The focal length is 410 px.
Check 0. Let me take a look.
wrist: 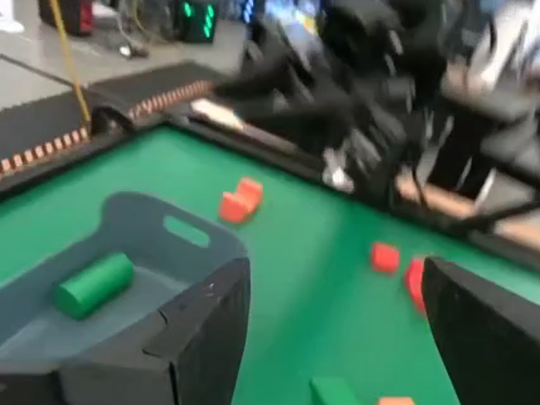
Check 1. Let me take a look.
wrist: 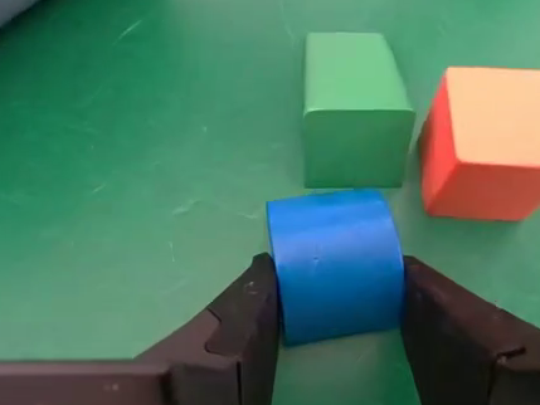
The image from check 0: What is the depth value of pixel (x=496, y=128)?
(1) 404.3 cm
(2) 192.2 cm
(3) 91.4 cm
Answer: 3
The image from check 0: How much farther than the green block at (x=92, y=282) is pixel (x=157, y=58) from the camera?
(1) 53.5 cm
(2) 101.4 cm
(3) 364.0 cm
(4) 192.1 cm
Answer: 3
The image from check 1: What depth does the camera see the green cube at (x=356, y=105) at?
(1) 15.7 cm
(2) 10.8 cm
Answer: 2
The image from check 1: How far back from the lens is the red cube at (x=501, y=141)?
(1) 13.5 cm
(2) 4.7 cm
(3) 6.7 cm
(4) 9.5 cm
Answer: 4
